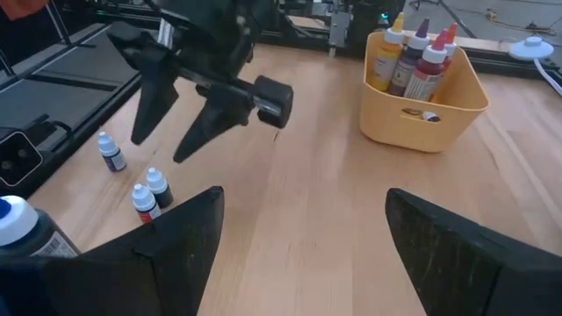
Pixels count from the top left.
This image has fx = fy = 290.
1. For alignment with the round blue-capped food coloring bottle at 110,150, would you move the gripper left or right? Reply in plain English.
Left, as far as I can tell.
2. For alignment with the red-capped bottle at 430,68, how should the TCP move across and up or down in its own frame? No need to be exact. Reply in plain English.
To center the red-capped bottle at 430,68 on the tool axis, the gripper moves 19 centimetres right and 3 centimetres up.
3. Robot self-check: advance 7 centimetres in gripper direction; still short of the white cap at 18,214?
no
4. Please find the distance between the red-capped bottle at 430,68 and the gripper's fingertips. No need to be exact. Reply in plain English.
35 centimetres in a straight line.
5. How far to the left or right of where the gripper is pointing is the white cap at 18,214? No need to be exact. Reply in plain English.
Looks like 16 centimetres left.
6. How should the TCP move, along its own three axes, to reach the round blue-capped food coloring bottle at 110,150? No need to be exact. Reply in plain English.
Shift 19 centimetres left, 4 centimetres down and 18 centimetres forward.
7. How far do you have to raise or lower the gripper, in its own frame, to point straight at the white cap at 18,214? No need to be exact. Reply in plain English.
The up/down move of the end effector in its own frame that lines it up with the white cap at 18,214 is 3 centimetres down.
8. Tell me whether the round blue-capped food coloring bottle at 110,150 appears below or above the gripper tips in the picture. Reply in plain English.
The round blue-capped food coloring bottle at 110,150 appears above the gripper tips in the picture.
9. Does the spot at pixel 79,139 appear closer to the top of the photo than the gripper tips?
Yes.
